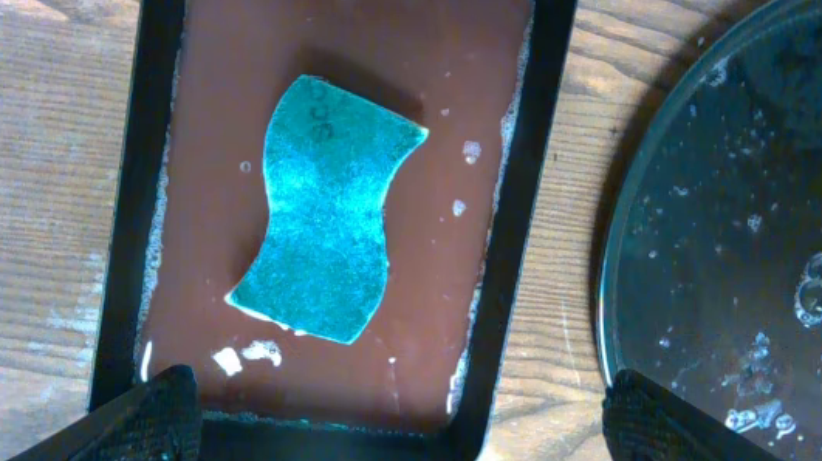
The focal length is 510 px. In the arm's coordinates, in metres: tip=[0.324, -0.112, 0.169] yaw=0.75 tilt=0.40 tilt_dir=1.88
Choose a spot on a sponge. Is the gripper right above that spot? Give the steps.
Sponge: pixel (325, 206)
Where the gripper would land: (346, 256)
Gap right in the picture ≈ -0.010 m
Gap up in the picture ≈ 0.024 m
Picture right, in the arm's axes = (cos(yaw), sin(yaw)) = (cos(0.75), sin(0.75)) = (0.732, 0.682)
Picture up, in the arm's axes = (-sin(yaw), cos(yaw)) = (-0.682, 0.732)
Move = gap right × picture right + gap up × picture up = -0.010 × (0.732, 0.682) + 0.024 × (-0.682, 0.732) = (-0.024, 0.011) m
Target = tip + move = (0.324, -0.112) + (-0.024, 0.011) = (0.300, -0.101) m
Distance to move = √((-0.024)² + 0.011²) = 0.026 m
Lined up (within 0.02 m)? 0.026 ≥ 0.02, so no
